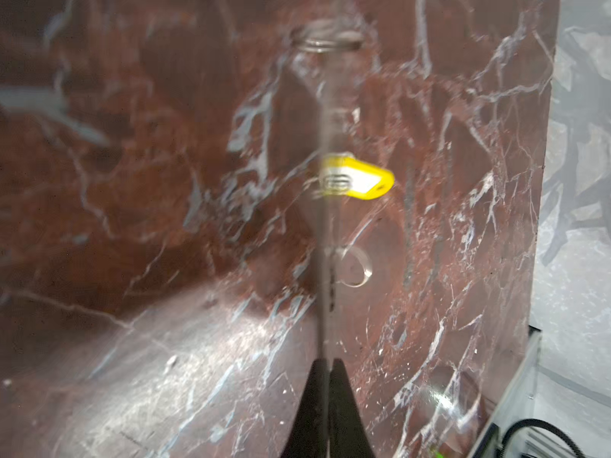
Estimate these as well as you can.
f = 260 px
<question>From this vantage point, how far off is pixel (x=319, y=260) in mm? No need to be exact. Just the number.</question>
<answer>145</answer>
<question>distance from camera to pixel (x=297, y=207) in mm? No need to be exact. Just the number.</question>
<answer>132</answer>
<question>I want to know how far pixel (x=258, y=259) is from the camera. I need it in mm. No need to be exact. Just the number.</question>
<answer>125</answer>
<question>Work out how far pixel (x=266, y=211) is from the camera's viewpoint. I need it in mm. No need to be exact. Just the number.</question>
<answer>123</answer>
<question>camera to pixel (x=362, y=150) distance pls
I need it in mm. No need to be exact. Just the number.</question>
<answer>148</answer>
<question>Pixel (x=260, y=371) and pixel (x=266, y=211): distance in mm? No need to be exact. Just the number.</question>
<answer>79</answer>
<question>I want to know how far pixel (x=362, y=150) is from pixel (x=173, y=155). I need it in mm. No need to be exact. Just the number.</question>
<answer>97</answer>
